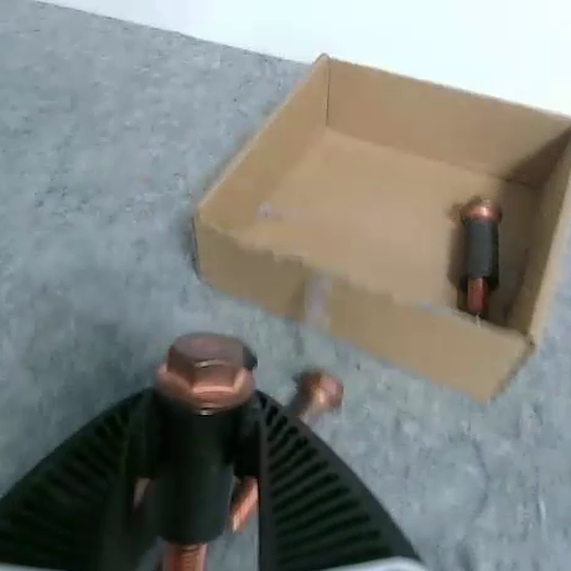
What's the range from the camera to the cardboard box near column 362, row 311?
24.2 cm

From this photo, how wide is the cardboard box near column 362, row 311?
15.0 cm

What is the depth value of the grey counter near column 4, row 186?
35.0 cm

